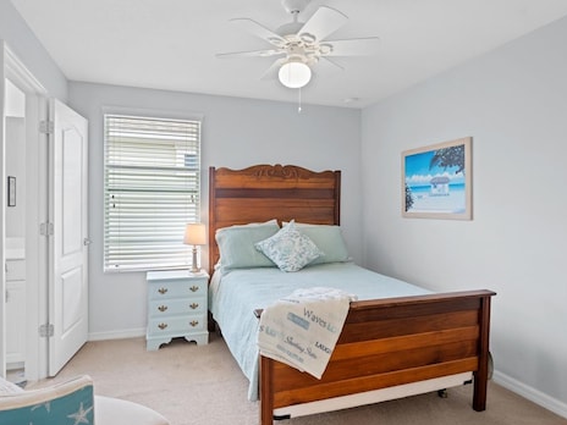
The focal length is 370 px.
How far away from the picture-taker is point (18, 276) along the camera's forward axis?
2.95 meters

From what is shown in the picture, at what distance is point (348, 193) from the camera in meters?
4.64

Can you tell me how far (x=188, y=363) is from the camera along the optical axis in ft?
10.4

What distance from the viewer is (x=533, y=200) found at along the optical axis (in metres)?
2.69

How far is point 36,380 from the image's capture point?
2.83m

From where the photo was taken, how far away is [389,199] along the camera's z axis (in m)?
4.20

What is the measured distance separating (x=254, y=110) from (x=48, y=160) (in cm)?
218

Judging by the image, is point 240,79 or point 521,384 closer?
point 521,384

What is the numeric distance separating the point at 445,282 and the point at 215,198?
242 centimetres

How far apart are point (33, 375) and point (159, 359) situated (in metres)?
0.94

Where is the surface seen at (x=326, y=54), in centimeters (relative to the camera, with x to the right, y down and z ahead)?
(26, -98, 226)

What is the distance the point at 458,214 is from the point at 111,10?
10.1 ft

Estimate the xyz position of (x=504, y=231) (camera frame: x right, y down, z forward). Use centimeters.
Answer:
(169, 14, 292)

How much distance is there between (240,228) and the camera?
382cm

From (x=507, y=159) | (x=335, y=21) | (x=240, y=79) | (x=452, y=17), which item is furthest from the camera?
(x=240, y=79)

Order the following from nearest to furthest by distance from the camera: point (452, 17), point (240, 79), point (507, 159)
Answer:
point (452, 17) → point (507, 159) → point (240, 79)

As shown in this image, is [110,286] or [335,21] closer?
[335,21]

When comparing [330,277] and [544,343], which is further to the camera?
[330,277]

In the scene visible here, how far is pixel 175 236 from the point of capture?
394cm

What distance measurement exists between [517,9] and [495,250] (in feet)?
5.65

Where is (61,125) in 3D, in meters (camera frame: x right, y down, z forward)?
(-1.83, -0.72, 2.96)

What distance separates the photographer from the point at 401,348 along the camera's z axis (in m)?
2.29

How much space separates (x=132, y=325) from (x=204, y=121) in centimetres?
229
